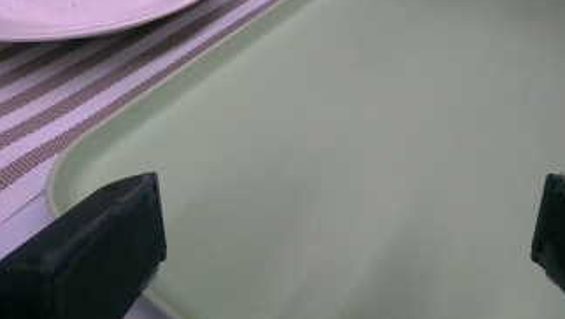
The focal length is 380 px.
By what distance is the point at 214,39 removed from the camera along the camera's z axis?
0.843ft

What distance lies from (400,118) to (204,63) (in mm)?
117

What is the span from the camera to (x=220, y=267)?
0.157 meters

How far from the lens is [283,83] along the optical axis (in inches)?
8.89

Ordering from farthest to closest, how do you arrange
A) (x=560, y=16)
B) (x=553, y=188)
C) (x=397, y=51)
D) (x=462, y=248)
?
(x=560, y=16)
(x=397, y=51)
(x=462, y=248)
(x=553, y=188)

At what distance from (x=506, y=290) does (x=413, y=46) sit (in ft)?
0.539

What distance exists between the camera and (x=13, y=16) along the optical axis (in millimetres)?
252

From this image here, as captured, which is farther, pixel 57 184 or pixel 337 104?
pixel 337 104

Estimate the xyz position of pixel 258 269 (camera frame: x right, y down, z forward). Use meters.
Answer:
(-0.009, 0.045, 0.157)

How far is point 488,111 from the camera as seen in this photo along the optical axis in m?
0.211

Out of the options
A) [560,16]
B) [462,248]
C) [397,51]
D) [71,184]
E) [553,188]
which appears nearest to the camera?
[553,188]

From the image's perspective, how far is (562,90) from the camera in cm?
22.2

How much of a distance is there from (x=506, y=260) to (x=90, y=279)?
0.159 meters

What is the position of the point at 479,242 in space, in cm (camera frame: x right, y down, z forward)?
(8.7, 3.7, 16.1)

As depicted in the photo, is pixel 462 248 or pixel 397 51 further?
pixel 397 51

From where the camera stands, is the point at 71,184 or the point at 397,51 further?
the point at 397,51

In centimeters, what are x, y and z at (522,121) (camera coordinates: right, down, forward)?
(13.7, -2.2, 20.6)

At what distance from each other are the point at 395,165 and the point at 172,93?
12.6 centimetres

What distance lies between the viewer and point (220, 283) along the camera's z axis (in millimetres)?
153

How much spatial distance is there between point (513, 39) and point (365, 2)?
0.108m

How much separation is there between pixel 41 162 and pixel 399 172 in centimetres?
17.5

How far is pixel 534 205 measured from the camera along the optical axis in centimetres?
17.2

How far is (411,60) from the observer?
0.785 ft
